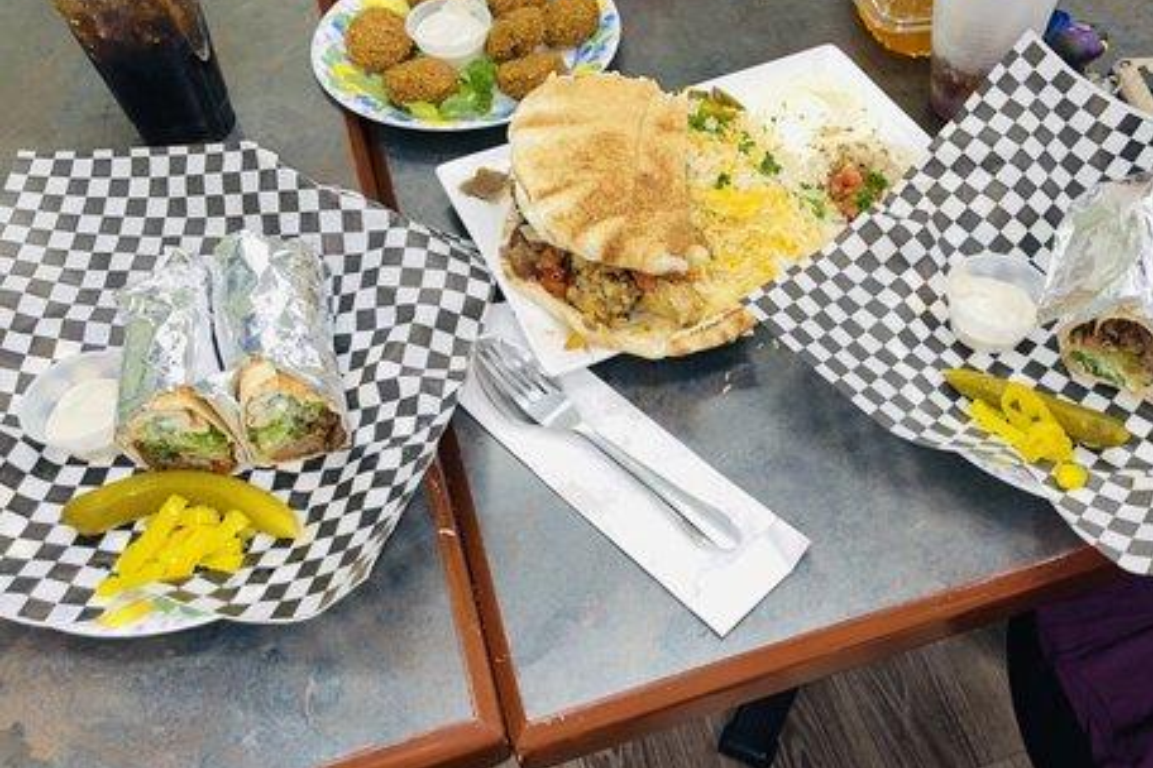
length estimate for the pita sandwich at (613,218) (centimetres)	18.3
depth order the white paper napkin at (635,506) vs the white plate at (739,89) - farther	white plate
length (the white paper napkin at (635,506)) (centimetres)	20.8
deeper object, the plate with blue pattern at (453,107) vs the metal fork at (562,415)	plate with blue pattern
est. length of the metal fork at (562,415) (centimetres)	18.2
